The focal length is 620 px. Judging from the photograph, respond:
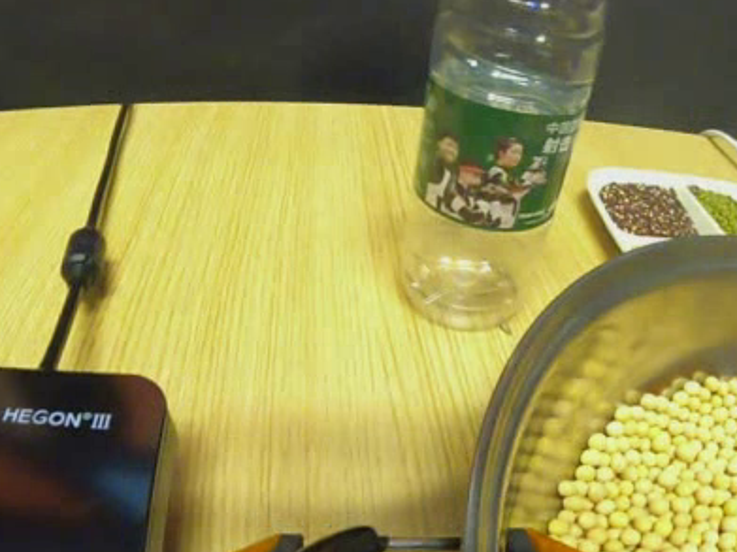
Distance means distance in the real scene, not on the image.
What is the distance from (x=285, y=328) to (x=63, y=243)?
0.474 ft

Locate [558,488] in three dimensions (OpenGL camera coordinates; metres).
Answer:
(0.062, -0.080, -0.180)

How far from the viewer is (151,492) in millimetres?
142

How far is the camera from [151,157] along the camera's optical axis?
38.6 cm

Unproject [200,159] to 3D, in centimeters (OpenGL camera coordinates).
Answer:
(-11.3, 8.9, -38.7)

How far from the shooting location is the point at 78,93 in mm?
490

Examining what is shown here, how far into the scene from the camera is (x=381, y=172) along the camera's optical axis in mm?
390

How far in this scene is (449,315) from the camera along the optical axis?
27.4 cm

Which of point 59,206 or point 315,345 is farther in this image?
point 59,206

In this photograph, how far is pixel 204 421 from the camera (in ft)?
0.737

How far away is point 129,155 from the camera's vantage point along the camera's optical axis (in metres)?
0.387

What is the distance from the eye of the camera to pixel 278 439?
0.728ft

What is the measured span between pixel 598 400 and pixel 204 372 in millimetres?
158

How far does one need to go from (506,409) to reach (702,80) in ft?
1.681

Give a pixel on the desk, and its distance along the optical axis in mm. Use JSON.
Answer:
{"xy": [261, 253], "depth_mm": 313}

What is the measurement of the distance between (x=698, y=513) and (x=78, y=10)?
0.567 meters

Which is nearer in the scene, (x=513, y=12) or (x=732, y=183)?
(x=513, y=12)

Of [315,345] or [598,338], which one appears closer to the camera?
[598,338]
